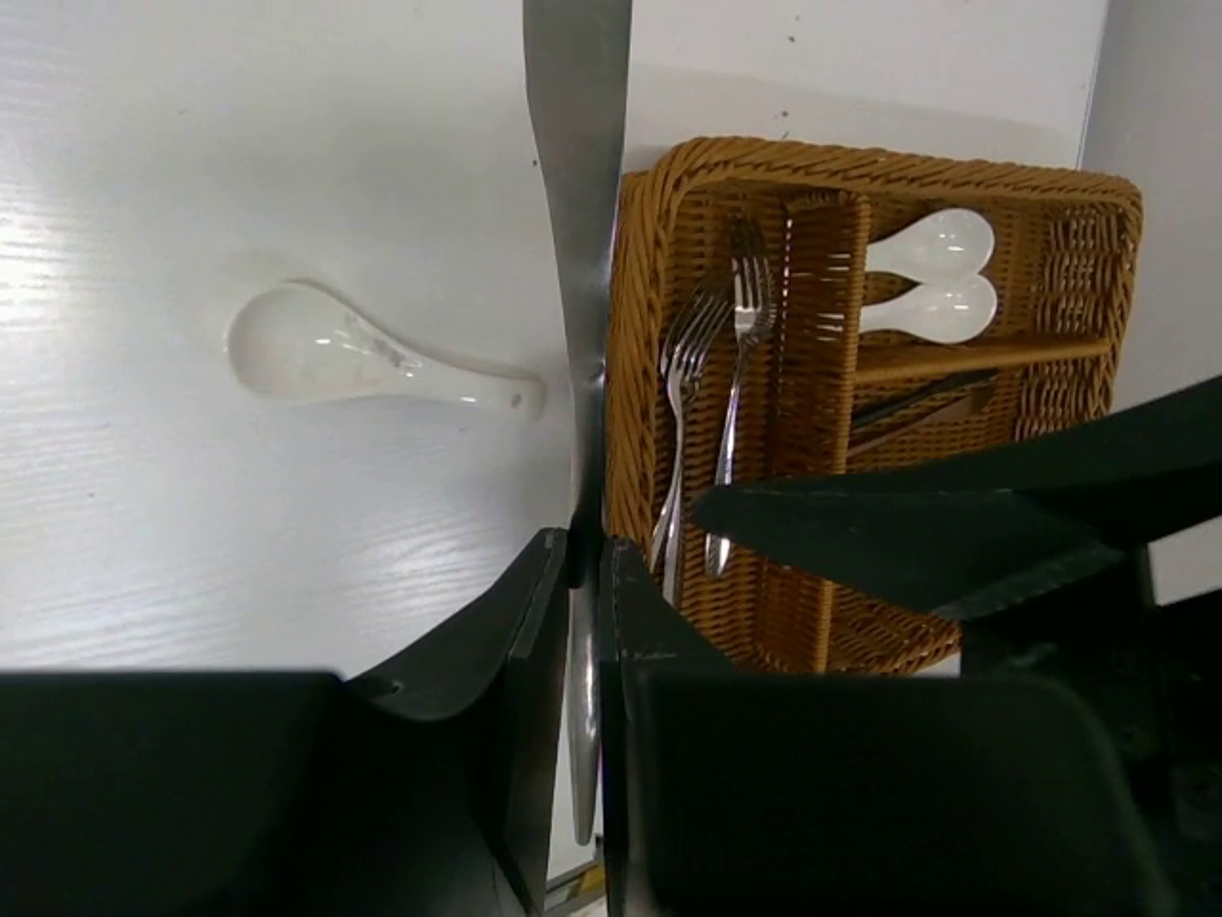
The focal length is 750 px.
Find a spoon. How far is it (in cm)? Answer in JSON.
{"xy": [944, 314], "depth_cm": 44.4}
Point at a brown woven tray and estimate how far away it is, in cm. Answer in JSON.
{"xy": [1066, 228], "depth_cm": 49.4}
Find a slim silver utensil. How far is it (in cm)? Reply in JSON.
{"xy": [753, 276], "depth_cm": 36.3}
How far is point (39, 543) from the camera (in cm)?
24.9
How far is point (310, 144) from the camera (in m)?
0.26
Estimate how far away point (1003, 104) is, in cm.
46.6
